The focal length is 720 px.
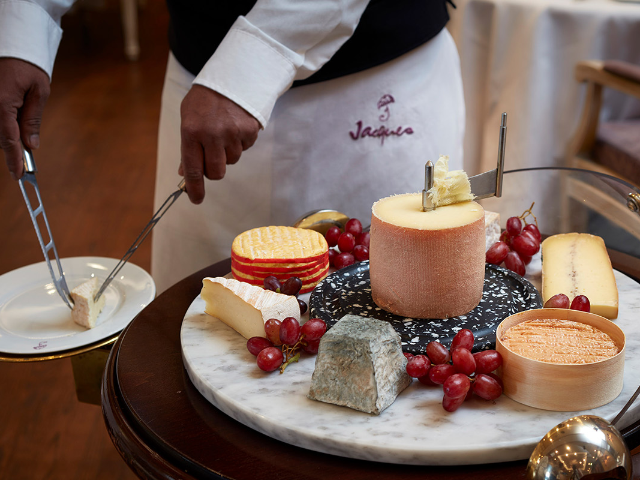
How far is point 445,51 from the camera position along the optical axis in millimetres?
1311

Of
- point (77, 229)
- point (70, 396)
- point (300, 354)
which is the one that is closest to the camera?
point (300, 354)

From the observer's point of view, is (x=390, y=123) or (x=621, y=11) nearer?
(x=390, y=123)

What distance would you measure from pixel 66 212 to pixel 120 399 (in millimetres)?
2697

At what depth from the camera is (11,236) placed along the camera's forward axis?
3002 mm

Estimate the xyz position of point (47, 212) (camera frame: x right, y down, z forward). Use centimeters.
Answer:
(-121, -12, 327)

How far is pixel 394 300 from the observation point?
796 millimetres

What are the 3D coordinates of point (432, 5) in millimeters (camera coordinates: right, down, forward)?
(190, -394, 1202)

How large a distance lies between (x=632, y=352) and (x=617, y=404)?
11 cm

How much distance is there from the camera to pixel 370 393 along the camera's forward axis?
64 cm

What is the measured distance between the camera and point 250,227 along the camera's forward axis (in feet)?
4.28

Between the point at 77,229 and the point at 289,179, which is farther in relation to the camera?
the point at 77,229

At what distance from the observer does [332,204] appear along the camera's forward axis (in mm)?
1305

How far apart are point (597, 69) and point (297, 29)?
1.42 m

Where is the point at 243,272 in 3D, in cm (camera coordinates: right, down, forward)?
(-10, 4, 91)

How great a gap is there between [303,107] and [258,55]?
0.25 meters

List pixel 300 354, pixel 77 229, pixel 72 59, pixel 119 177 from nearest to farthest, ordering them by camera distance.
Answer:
1. pixel 300 354
2. pixel 77 229
3. pixel 119 177
4. pixel 72 59

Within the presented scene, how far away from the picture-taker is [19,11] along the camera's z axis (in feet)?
3.59

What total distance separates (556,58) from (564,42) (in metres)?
0.05

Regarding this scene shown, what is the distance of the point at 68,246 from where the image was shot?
2.90 meters

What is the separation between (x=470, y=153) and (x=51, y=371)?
154 cm

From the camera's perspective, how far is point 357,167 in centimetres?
127
